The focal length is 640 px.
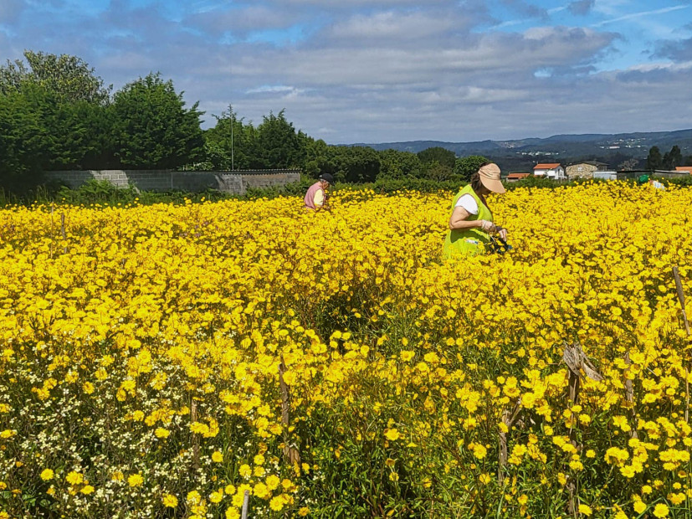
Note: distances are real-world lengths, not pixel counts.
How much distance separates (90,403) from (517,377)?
2478 mm

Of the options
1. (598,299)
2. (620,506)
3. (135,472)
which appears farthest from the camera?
(598,299)

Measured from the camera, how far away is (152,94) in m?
35.3

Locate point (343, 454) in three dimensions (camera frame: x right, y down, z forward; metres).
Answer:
(-0.01, 0.95, 3.10)

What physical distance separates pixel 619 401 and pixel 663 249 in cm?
398

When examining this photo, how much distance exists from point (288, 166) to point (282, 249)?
170 feet

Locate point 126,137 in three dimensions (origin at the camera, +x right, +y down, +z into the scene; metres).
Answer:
(-11.60, -6.44, 33.53)

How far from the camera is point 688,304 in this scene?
373 centimetres

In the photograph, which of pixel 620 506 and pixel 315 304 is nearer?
pixel 620 506

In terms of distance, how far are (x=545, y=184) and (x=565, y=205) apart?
12.3 meters

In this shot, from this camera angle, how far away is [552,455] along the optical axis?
10.1 ft

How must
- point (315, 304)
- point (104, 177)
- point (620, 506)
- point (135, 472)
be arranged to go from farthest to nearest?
point (104, 177)
point (315, 304)
point (135, 472)
point (620, 506)

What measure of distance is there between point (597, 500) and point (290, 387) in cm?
152

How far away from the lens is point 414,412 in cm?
316

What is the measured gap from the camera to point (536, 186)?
2200 centimetres

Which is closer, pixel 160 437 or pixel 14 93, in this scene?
pixel 160 437

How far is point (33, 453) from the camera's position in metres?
2.97

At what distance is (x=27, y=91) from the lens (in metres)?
34.8

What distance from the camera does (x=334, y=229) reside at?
7.80 meters

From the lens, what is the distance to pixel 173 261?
6054 millimetres

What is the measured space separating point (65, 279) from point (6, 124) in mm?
25288

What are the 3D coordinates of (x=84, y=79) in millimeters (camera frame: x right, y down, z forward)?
(-29281, -20158, 70845)
